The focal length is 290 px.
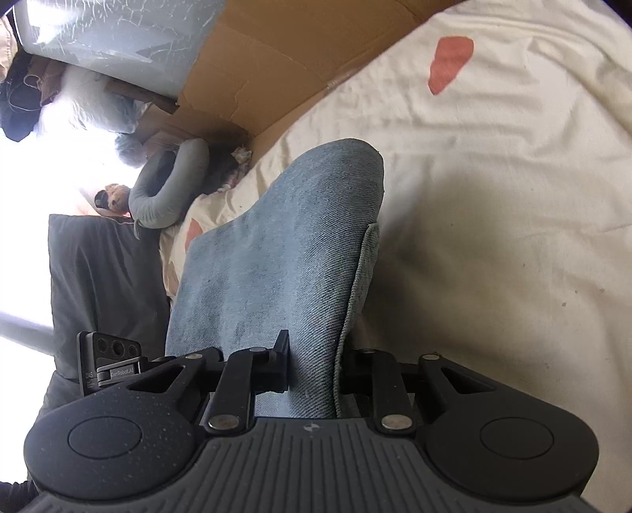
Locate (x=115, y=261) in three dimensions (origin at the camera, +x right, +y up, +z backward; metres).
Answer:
(-0.561, 0.019, -0.700)

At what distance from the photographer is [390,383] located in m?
0.078

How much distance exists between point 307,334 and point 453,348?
0.096 m

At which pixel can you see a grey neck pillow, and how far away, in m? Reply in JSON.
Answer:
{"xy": [170, 185], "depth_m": 0.615}

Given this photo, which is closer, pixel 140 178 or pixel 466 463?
pixel 466 463

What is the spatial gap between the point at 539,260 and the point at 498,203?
4.7 centimetres

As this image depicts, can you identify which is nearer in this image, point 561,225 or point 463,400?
point 463,400

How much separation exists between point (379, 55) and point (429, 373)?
0.414 metres

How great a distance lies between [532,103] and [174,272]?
0.752 metres

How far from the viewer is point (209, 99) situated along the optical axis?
1.780 ft

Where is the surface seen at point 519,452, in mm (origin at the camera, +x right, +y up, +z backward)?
(45, -40, -42)

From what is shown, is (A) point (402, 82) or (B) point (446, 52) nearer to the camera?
(B) point (446, 52)

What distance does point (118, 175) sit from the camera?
2.569 feet

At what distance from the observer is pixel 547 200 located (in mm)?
130

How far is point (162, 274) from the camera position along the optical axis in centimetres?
73.8

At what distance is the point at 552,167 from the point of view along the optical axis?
0.128 metres

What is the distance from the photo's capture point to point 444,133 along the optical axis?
0.206 metres

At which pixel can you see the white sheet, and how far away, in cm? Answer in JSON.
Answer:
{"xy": [493, 197], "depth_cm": 16.0}

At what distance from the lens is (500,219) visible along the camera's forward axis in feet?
0.502
